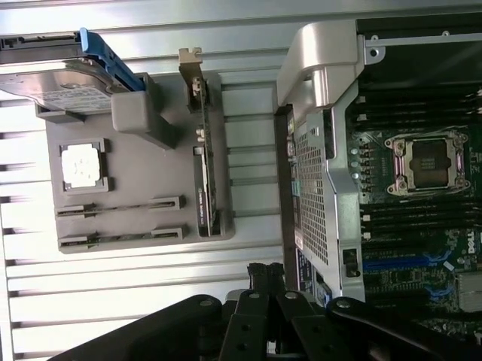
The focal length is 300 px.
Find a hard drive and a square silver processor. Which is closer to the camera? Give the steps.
Hard drive: at (71, 73), depth ~ 22.9 cm
Square silver processor: at (427, 159), depth ~ 35.1 cm
Compare the depths: 22.9 < 35.1
Answer: hard drive
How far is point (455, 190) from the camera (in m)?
0.353
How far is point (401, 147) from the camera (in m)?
0.349
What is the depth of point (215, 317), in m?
0.098
